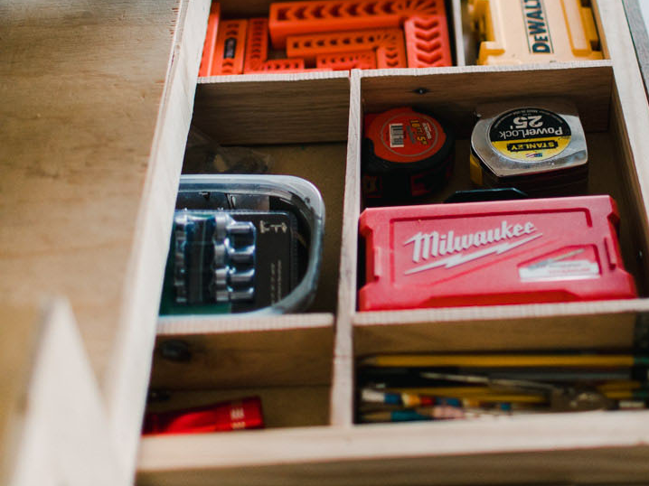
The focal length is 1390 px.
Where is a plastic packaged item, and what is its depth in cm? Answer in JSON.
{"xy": [244, 246], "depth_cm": 91.8}
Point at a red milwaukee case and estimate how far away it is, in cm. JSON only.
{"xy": [493, 254], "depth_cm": 89.1}
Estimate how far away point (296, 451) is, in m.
0.764
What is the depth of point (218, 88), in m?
0.994
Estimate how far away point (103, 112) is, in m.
0.886
